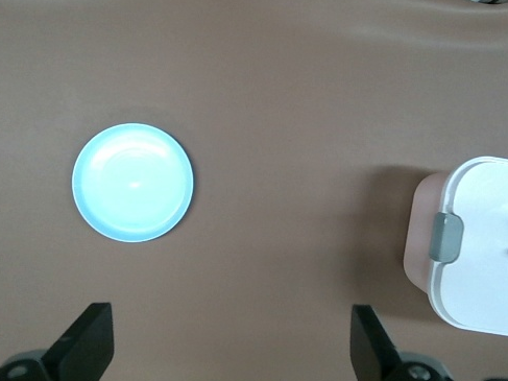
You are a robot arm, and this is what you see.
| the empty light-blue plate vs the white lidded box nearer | The white lidded box |
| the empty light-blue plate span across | 189 mm |
